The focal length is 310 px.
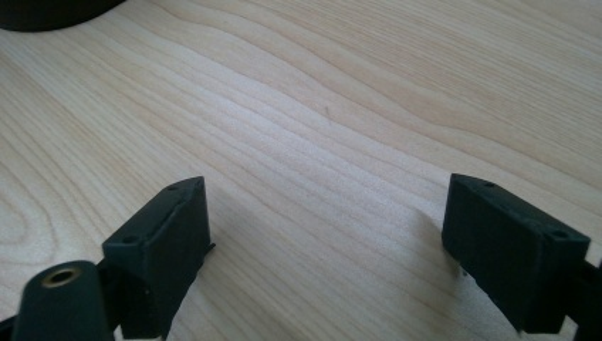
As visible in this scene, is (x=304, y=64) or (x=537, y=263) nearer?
(x=537, y=263)

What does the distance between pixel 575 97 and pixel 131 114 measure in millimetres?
192

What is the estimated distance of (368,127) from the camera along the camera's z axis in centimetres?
12.6

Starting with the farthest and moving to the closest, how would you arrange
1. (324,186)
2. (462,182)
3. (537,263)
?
(324,186)
(462,182)
(537,263)

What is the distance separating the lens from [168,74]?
0.139 meters

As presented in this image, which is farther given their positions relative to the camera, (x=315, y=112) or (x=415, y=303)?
(x=315, y=112)

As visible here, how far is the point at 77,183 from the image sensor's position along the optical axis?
0.371 ft

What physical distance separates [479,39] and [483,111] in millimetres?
48

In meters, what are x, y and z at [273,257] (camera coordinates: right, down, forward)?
(-0.009, 0.029, 0.101)

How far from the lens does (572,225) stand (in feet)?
0.351

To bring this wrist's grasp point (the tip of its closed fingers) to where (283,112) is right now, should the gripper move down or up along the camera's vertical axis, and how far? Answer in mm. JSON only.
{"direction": "up", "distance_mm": 30}

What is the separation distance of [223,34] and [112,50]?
0.053 metres

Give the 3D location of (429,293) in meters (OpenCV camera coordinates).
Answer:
(0.040, 0.038, 0.096)

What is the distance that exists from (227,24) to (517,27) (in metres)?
0.148

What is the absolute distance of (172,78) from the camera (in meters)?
0.138

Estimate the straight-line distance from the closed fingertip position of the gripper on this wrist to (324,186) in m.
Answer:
0.001

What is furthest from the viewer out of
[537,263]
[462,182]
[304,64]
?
[304,64]

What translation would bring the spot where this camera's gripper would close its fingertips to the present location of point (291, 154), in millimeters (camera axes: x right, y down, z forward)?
(-12, -13, 7)

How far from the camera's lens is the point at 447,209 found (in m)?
0.087

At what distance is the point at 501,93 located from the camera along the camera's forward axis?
13.5cm

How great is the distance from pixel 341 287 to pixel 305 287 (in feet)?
0.036

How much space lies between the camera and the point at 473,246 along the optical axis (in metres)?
0.077

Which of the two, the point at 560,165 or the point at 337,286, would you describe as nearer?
the point at 337,286

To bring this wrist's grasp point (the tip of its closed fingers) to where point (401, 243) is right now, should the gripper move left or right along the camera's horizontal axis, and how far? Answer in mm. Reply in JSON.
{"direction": "right", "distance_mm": 25}

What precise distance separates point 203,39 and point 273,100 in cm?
5.3

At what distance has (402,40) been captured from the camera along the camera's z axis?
0.151 meters

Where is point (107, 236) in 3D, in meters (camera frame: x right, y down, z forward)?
(-0.065, 0.022, 0.104)
